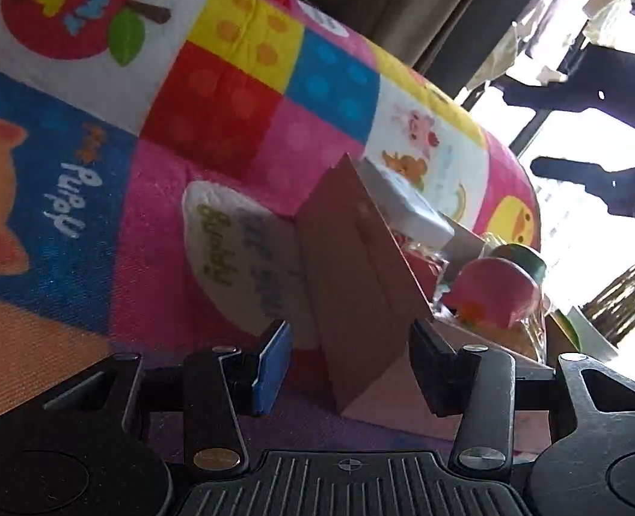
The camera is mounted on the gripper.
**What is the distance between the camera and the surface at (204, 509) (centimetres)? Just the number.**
5.3

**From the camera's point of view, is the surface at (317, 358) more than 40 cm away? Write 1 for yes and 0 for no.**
0

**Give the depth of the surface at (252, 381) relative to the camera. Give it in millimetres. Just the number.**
98

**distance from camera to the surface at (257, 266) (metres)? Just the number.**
0.266

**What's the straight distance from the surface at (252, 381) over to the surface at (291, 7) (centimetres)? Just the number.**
41.8

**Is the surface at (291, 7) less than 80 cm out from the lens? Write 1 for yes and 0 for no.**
1

